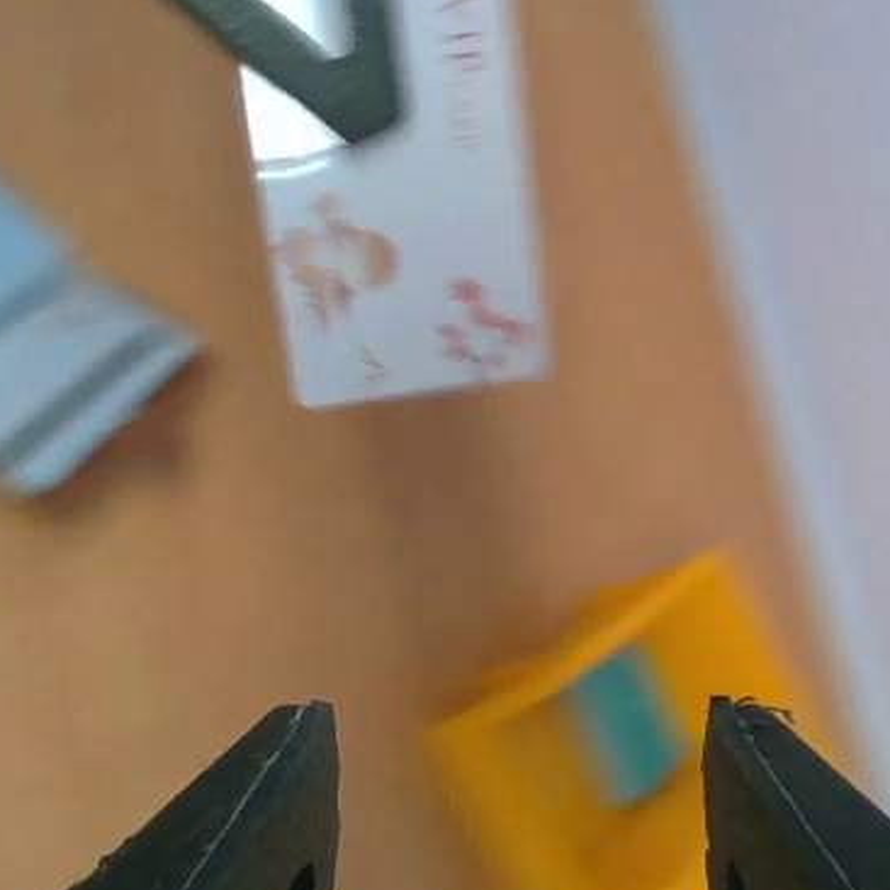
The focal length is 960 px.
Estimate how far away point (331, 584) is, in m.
0.45
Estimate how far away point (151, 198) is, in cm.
45.7
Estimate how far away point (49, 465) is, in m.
0.36
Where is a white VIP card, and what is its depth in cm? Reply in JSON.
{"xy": [404, 232], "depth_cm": 19.6}
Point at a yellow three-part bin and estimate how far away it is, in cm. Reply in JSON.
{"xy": [599, 871], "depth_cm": 46.7}
